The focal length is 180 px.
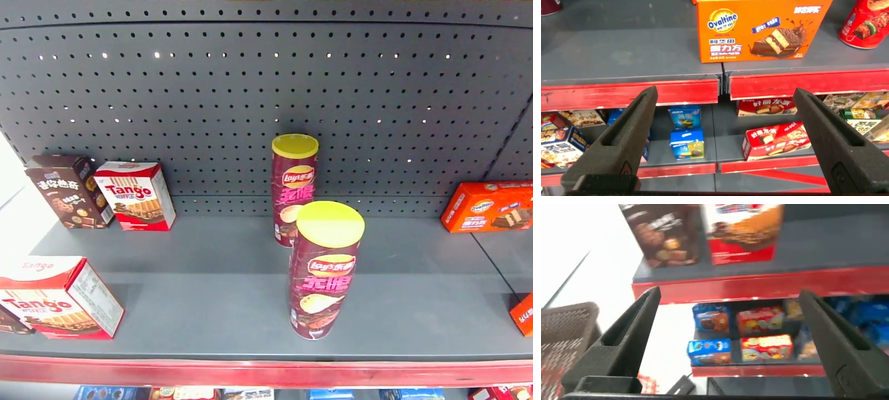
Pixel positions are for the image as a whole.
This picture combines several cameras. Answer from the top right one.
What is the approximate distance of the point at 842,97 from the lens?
1.952 ft

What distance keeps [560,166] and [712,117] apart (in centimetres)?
49.9

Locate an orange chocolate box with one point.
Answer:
(762, 30)

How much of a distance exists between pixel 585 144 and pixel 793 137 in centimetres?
60.5

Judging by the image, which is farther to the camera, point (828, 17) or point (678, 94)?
point (828, 17)

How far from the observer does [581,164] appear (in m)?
0.068

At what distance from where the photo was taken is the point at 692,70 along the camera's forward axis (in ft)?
0.987

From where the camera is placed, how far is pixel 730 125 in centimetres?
63.7

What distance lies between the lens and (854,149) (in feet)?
0.252

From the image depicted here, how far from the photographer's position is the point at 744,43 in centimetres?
28.2

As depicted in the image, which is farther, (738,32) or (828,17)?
(828,17)

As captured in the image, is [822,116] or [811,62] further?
[811,62]

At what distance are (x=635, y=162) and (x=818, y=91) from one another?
31.6 centimetres

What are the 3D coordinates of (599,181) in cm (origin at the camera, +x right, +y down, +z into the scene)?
(-3.9, 2.8, 6.1)

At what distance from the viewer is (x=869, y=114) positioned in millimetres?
523

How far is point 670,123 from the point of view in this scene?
0.635 m

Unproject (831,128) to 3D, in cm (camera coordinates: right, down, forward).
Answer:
(5.8, 1.5, 8.9)

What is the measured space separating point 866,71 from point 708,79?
0.260 m
